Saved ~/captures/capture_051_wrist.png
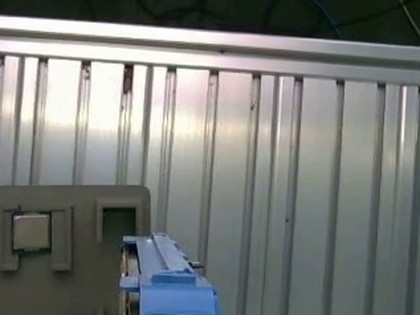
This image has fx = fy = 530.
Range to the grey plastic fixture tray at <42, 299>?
45.5 cm
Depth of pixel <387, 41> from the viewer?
144.3 cm
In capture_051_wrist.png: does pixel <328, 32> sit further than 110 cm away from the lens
yep
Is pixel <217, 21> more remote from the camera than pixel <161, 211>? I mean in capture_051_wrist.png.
yep
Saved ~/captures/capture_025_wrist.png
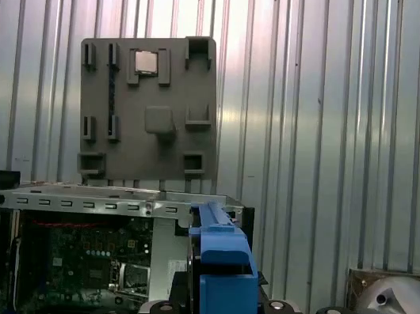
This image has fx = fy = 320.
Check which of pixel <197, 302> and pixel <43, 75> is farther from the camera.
pixel <43, 75>
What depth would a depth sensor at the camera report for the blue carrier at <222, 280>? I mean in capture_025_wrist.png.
11.4 cm
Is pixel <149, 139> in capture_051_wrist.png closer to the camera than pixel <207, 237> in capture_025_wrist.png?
nope
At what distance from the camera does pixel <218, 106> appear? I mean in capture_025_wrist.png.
49.7 cm
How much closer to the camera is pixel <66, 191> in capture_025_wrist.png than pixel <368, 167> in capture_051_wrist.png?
18.0 cm
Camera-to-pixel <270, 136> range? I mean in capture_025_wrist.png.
50.0 cm
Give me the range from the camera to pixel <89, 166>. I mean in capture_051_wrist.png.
47.7 cm
